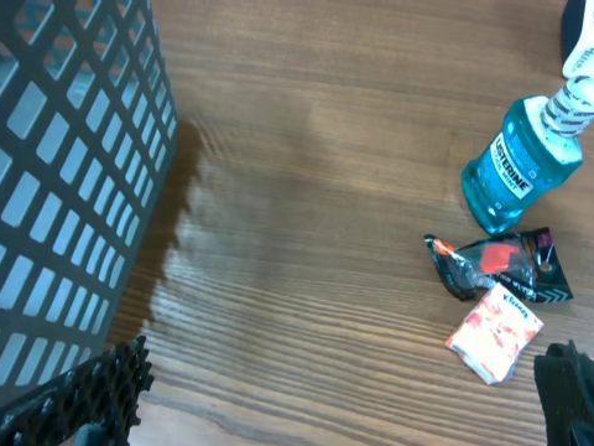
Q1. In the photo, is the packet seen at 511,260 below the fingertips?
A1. No.

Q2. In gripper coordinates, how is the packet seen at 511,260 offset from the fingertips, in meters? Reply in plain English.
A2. In the end effector's own frame, reaching the packet seen at 511,260 takes a move of 0.161 m to the right, 0.126 m down and 0.256 m forward.

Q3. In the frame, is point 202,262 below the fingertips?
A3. No.

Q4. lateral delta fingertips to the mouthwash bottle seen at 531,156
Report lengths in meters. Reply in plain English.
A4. Measured sideways from the fingers, the position of the mouthwash bottle seen at 531,156 is 0.150 m to the right.

